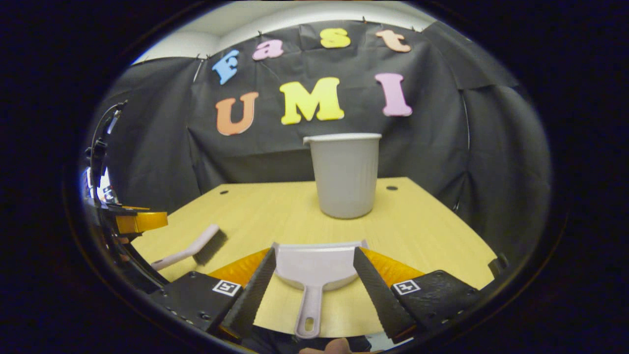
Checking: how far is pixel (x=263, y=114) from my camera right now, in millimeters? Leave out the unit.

762

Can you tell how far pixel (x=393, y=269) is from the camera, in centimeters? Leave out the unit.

9.1

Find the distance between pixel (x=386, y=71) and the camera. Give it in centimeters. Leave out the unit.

57.6

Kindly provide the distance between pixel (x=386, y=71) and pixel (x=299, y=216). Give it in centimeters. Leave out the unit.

89.3

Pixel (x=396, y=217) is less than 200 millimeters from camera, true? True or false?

false

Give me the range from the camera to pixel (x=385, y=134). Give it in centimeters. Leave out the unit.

70.7

